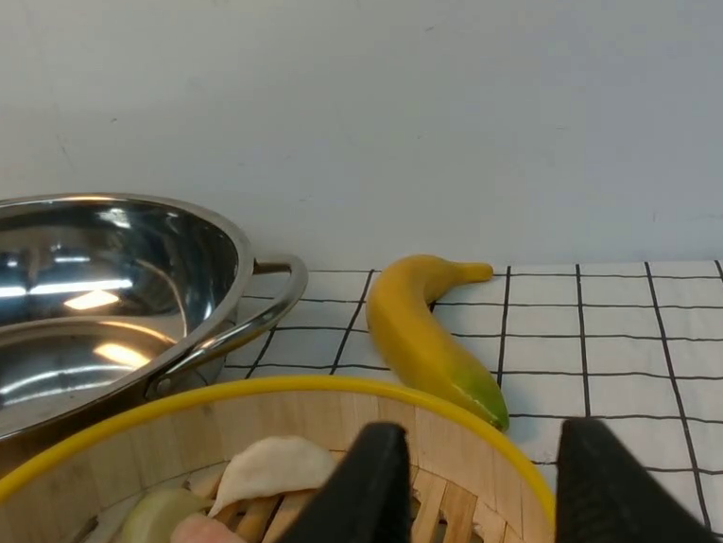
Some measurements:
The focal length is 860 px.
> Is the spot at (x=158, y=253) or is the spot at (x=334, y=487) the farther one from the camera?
spot at (x=158, y=253)
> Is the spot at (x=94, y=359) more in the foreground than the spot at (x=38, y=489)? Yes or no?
No.
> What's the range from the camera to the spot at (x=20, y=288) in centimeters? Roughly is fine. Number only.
57
